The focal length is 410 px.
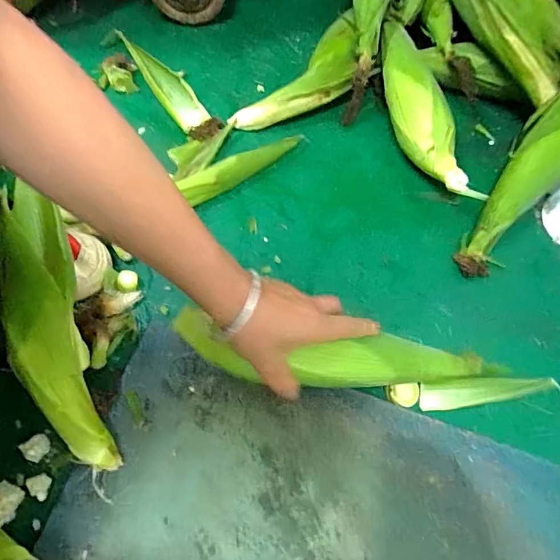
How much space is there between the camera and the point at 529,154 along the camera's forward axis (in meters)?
0.504

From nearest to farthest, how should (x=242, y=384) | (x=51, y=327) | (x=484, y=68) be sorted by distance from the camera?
(x=51, y=327) < (x=242, y=384) < (x=484, y=68)

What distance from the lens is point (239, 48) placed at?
2.125ft

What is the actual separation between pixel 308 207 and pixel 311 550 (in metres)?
0.365

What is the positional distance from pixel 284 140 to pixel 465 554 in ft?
1.635

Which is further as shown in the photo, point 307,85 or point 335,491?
point 307,85

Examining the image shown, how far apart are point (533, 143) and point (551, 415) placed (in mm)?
315

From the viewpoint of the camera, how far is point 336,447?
388 mm

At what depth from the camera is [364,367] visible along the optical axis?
0.369 m

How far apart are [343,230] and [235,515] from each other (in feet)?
1.083

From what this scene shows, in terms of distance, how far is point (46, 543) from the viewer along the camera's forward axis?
349 millimetres

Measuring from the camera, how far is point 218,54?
0.664m

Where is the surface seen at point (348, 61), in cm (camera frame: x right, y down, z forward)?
(9.3, -29.8, 56.5)

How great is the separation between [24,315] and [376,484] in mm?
349

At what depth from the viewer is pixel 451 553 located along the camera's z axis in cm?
35.7

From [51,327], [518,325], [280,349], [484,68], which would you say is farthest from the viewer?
[484,68]

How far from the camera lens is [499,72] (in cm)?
59.2

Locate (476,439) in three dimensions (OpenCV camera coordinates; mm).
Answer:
(188, 153, 397)

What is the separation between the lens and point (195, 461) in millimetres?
379

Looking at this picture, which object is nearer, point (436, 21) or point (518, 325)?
point (518, 325)

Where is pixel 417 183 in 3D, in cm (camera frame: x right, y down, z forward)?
(18.2, -12.8, 54.8)

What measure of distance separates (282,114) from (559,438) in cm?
49.2

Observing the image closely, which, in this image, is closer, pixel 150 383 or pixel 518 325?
pixel 150 383
